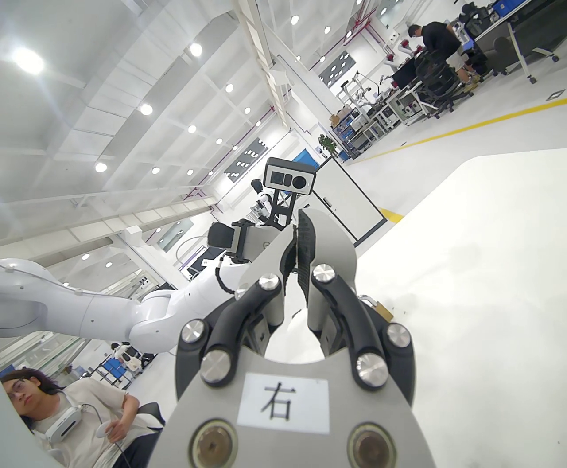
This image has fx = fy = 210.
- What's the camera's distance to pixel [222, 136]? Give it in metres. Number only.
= 5.5
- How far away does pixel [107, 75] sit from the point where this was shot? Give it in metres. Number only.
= 2.4
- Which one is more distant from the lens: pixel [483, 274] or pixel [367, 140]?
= pixel [367, 140]
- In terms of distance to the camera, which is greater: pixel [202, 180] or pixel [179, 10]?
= pixel [202, 180]
